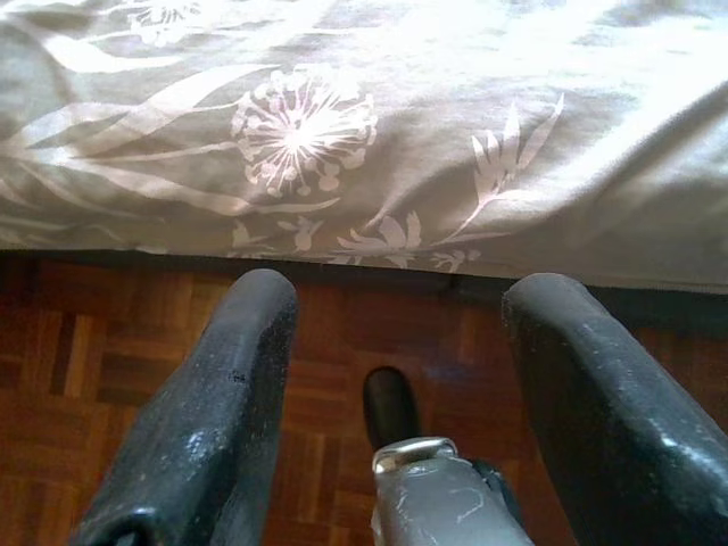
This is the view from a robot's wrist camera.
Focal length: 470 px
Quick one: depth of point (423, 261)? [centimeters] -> 31.9 cm
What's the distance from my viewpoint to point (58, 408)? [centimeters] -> 71.4 cm
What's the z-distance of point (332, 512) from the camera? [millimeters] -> 676 mm
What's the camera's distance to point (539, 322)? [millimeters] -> 87 mm
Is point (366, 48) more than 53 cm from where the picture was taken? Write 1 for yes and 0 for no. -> 0
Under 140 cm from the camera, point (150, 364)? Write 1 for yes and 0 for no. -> 1
